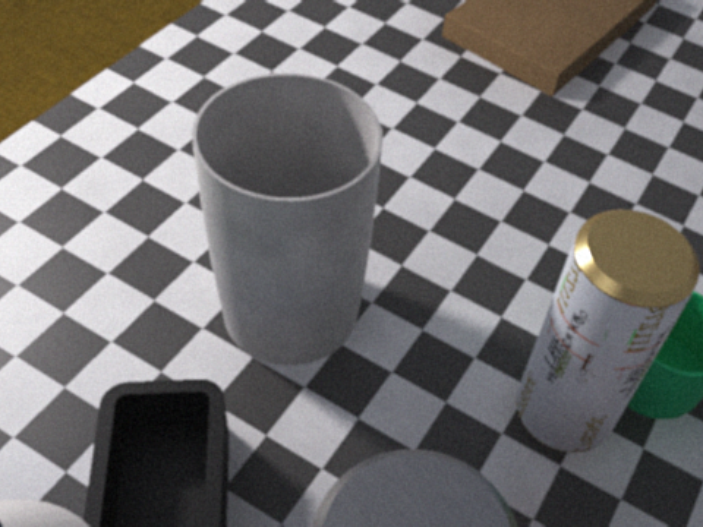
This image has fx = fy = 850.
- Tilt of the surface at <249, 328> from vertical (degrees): 3
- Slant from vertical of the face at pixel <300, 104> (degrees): 0
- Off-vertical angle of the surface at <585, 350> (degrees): 0
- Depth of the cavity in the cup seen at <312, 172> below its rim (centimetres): 13
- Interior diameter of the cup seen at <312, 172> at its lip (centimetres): 8
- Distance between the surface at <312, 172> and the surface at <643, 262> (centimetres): 19
